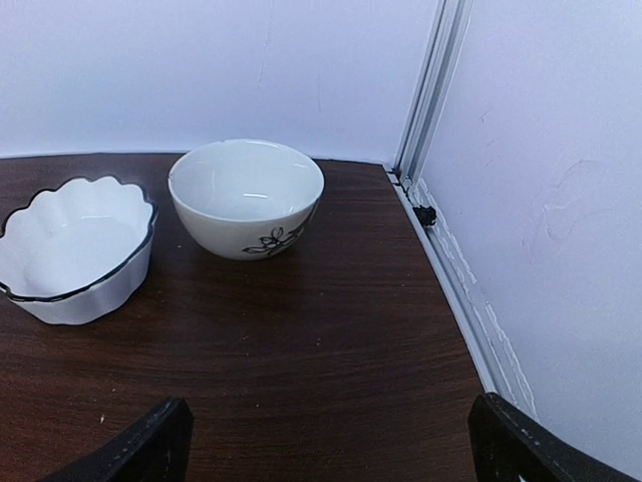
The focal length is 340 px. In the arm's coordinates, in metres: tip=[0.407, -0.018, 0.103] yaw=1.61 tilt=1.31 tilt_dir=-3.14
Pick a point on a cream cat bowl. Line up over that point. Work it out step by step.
Cream cat bowl: pixel (246, 195)
Going straight down, the gripper lands at: (306, 478)
Gap right in the picture ~ -0.065 m
Gap up in the picture ~ 0.213 m
Picture right, in the arm's axes = (cos(yaw), sin(yaw)) = (cos(1.61), sin(1.61)) = (-0.039, 0.999)
Picture up, in the arm's axes = (-sin(yaw), cos(yaw)) = (-0.999, -0.039)
Move = gap right * picture right + gap up * picture up = -0.065 * (-0.039, 0.999) + 0.213 * (-0.999, -0.039) = (-0.210, -0.073) m
Target = tip + move = (0.407, -0.018) + (-0.210, -0.073) = (0.197, -0.091) m
Length of the move = sqrt((-0.210)**2 + (-0.073)**2) = 0.222 m
Lined up before the move (within 0.02 m)? 0.222 >= 0.02, so no
